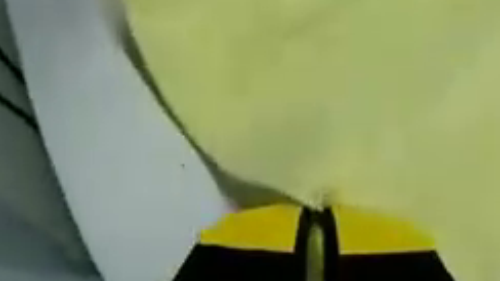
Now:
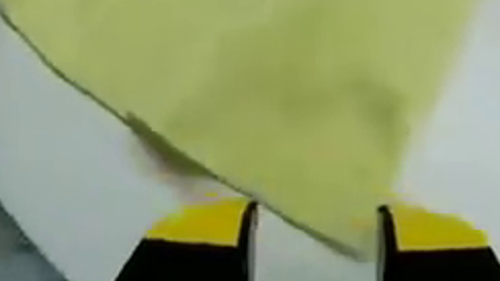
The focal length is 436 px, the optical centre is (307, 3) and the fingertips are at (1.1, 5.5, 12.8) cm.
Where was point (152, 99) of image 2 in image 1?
[280, 180]
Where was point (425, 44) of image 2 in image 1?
out of view
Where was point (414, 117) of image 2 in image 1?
out of view
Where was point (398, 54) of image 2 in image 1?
out of view
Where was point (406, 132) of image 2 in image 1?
out of view
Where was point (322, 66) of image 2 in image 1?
[455, 200]
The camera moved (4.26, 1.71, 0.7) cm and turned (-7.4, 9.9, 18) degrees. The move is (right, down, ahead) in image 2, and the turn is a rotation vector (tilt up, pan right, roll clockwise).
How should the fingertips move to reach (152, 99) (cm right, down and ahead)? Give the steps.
Same point in image 1: (280, 180)
Lens distortion: too large to triangulate
Estimated depth: about 17.0 cm
Right of the camera: about -6.4 cm
Down from the camera: about 4.0 cm
From the fingertips = (right, down, depth) - fingertips = (-6.4, 4.0, 17.0) - (1.1, 5.5, 12.8) = (-7.5, -1.5, 4.2) cm
Between the fingers? no
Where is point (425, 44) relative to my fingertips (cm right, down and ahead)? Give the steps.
Same point in image 1: out of view, so can't triangulate
Estimated depth: about 15.9 cm
Right of the camera = (x - centre x) * depth / focal length = (425 - 307) * 15.9 / 436 = 4.3 cm
Down from the camera = (y - centre y) * depth / focal length = (44 - 3) * 15.9 / 436 = 1.5 cm
From the fingertips = (right, down, depth) - fingertips = (4.3, 1.5, 15.9) - (1.1, 5.5, 12.8) = (3.2, -4.0, 3.1) cm
Between the fingers? no
